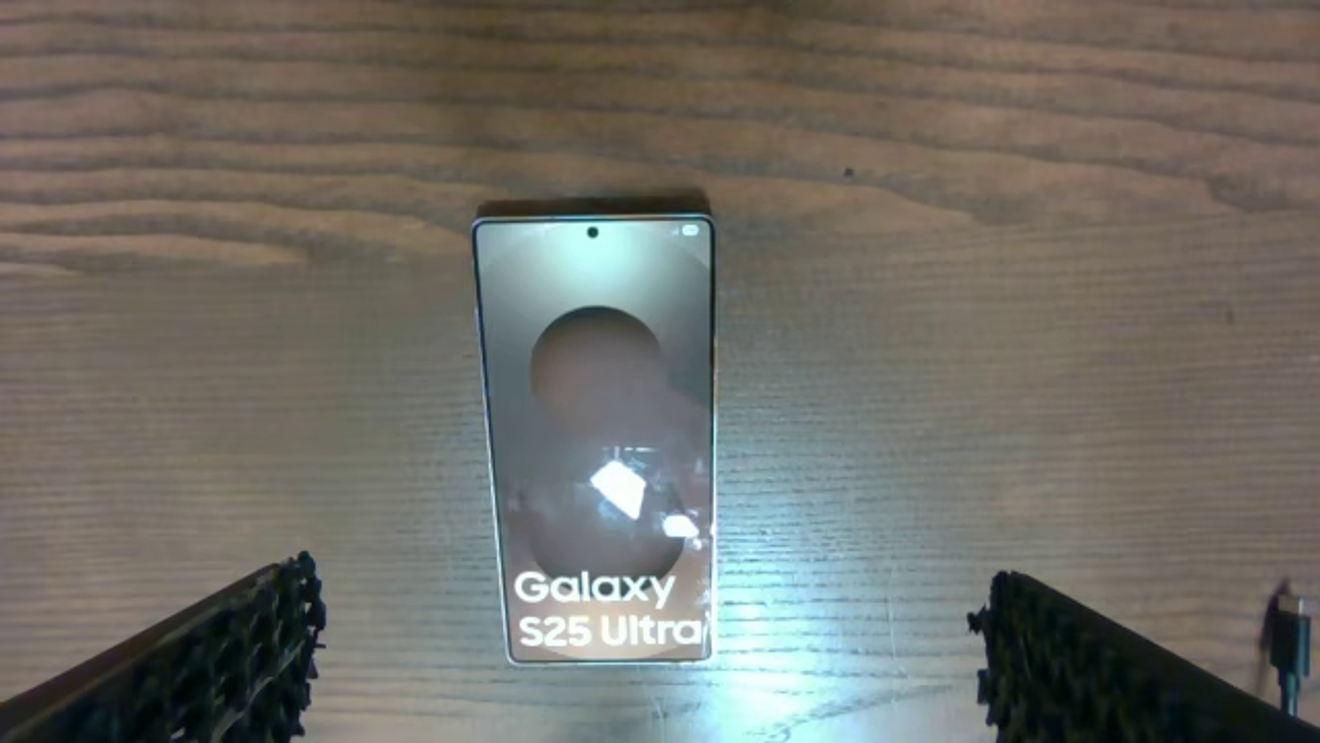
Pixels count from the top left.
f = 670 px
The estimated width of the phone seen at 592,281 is 3.0 in.
